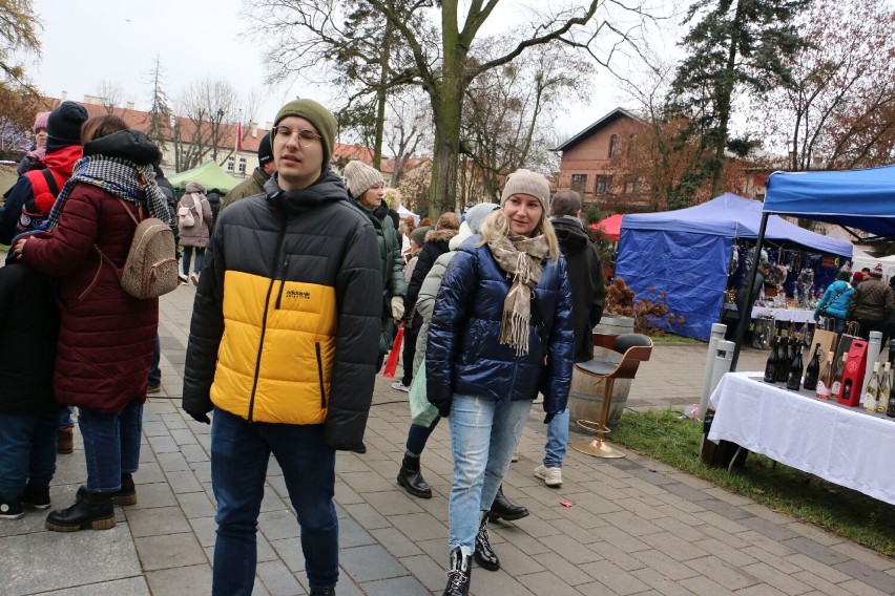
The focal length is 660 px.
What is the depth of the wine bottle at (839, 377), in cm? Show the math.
Edges: (844, 352), (833, 397)
True span ≈ 33.6 cm
Apparent span = √((844 − 833)² + (397 − 352)²) = 46 px
Distance from the camera = focal length × true span ÷ apparent span = 660 × 33.6 ÷ 46 = 482.1 cm
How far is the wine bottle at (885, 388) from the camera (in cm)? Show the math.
Edges: (888, 363), (886, 414)
True span ≈ 34.9 cm
Apparent span = √((888 − 886)² + (414 − 363)²) = 51 px
Distance from the camera = focal length × true span ÷ apparent span = 660 × 34.9 ÷ 51 = 451.6 cm
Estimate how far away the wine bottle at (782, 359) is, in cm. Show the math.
Edges: (788, 336), (780, 382)
True span ≈ 36.8 cm
Apparent span = √((788 − 780)² + (382 − 336)²) = 47 px
Distance from the camera = focal length × true span ÷ apparent span = 660 × 36.8 ÷ 47 = 516.8 cm
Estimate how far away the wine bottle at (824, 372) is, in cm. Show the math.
Edges: (829, 350), (825, 399)
True span ≈ 35.8 cm
Apparent span = √((829 − 825)² + (399 − 350)²) = 49 px
Distance from the camera = focal length × true span ÷ apparent span = 660 × 35.8 ÷ 49 = 482.2 cm
